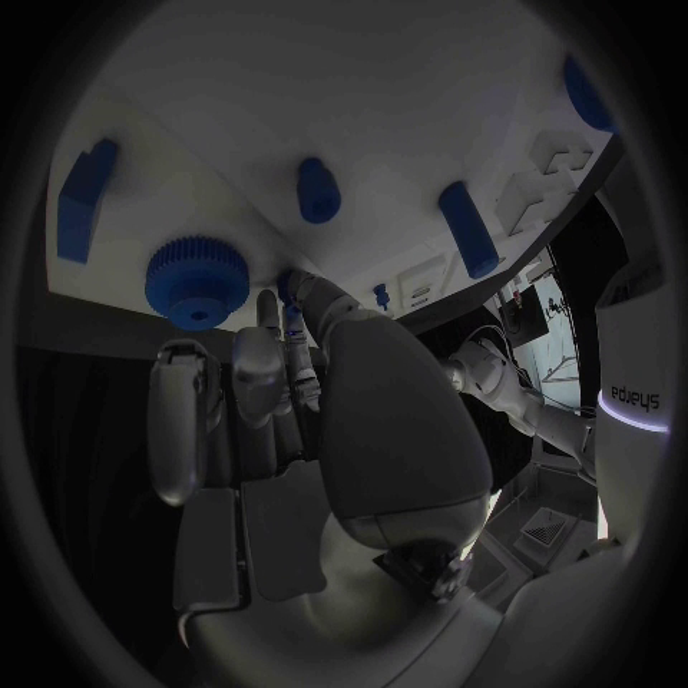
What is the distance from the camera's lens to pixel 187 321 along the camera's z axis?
0.09 metres

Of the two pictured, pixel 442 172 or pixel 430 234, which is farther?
pixel 430 234

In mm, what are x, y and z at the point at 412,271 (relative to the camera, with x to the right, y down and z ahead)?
(72, -56, 176)

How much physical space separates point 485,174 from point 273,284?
0.14 metres

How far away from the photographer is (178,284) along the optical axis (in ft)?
0.24

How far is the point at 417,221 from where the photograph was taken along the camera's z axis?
0.302 ft

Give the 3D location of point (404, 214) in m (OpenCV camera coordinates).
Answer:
(0.033, -0.051, 0.085)

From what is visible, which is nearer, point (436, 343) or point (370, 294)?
point (370, 294)

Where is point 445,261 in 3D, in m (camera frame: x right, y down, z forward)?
(0.105, -0.064, 0.168)

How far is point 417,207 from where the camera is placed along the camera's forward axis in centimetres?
8.2

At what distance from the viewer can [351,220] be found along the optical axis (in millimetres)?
82

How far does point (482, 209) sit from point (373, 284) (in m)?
0.11

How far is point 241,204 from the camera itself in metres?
0.07

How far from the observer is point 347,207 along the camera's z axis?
74 mm

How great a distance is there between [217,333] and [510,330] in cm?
204.3

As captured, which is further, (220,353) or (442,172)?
(220,353)

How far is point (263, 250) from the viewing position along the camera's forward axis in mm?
99

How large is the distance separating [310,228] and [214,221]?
0.145 ft

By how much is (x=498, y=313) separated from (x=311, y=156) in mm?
1913

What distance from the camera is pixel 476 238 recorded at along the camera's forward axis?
0.226 feet

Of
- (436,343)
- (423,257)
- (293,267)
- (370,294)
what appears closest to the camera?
(293,267)

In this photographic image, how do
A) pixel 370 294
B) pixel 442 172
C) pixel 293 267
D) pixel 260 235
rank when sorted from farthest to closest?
pixel 370 294
pixel 293 267
pixel 260 235
pixel 442 172

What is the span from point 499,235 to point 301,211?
0.686 ft
